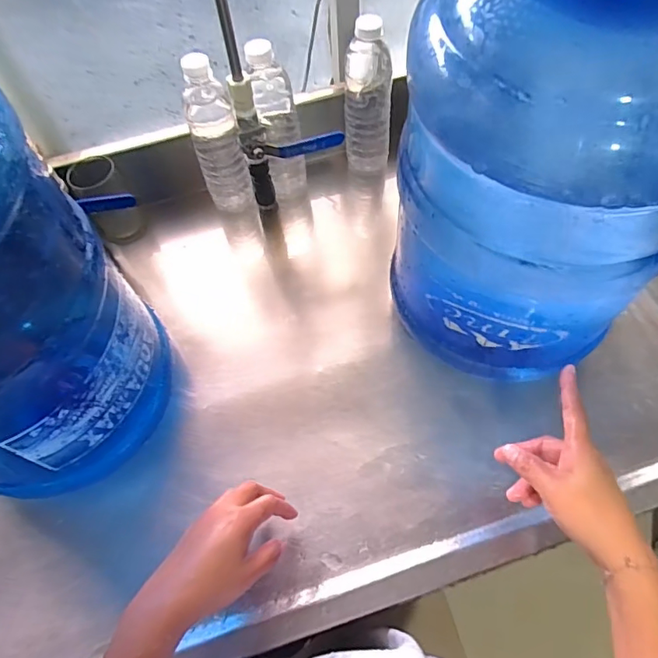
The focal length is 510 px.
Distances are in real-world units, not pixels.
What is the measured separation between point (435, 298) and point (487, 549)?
252mm

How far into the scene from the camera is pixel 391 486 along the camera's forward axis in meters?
0.54

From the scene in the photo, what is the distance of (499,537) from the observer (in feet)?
1.65

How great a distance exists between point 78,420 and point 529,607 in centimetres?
119.3

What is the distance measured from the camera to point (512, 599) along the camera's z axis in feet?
4.05

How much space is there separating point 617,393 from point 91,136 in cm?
78.1

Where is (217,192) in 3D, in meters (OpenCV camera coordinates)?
(-0.157, -0.192, 0.721)

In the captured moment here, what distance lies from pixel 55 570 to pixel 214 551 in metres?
0.23

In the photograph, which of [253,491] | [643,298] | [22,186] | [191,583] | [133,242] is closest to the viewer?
[22,186]

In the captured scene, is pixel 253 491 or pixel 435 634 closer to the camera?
pixel 253 491

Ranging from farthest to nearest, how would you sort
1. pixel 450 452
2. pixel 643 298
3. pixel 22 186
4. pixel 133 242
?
pixel 133 242, pixel 643 298, pixel 450 452, pixel 22 186

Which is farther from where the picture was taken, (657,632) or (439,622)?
(439,622)

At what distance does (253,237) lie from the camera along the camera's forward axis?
0.82 metres

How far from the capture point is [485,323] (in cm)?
47.9

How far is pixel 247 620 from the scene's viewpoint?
49.4 cm

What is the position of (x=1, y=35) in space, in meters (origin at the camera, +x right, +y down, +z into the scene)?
(-0.406, -0.364, 0.634)

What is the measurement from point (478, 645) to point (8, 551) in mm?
1098

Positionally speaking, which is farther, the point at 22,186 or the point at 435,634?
the point at 435,634

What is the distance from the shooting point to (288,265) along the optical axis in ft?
2.78

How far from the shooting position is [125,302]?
1.577ft

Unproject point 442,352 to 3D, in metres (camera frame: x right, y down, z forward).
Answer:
(0.124, 0.026, 0.562)

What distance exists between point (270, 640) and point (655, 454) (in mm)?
445

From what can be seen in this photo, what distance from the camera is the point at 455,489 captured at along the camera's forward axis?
1.777ft
